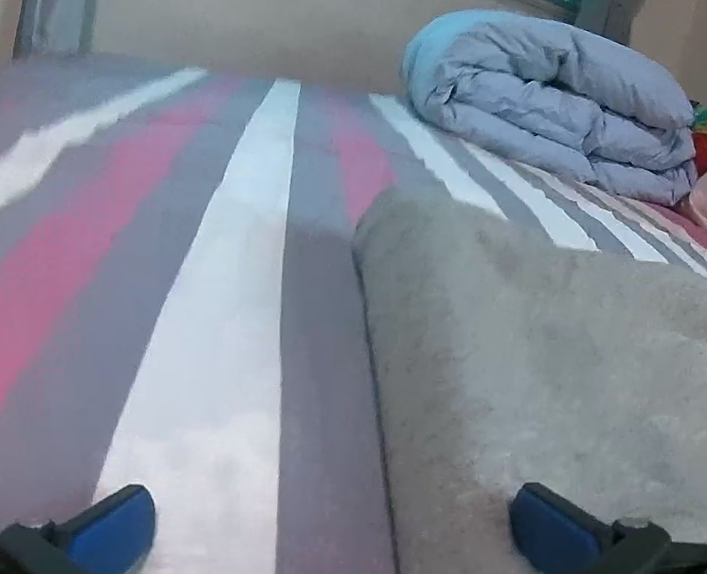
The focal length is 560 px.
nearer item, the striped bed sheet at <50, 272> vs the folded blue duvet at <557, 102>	The striped bed sheet.
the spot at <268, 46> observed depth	151.0 cm.
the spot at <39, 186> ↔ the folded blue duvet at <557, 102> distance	77.6 cm.
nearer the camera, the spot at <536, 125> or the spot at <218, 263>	The spot at <218, 263>.
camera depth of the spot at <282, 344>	23.7 cm.
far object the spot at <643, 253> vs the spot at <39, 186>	The spot at <643, 253>.
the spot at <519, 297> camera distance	23.8 cm.
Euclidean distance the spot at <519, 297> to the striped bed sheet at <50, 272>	22.5 cm.
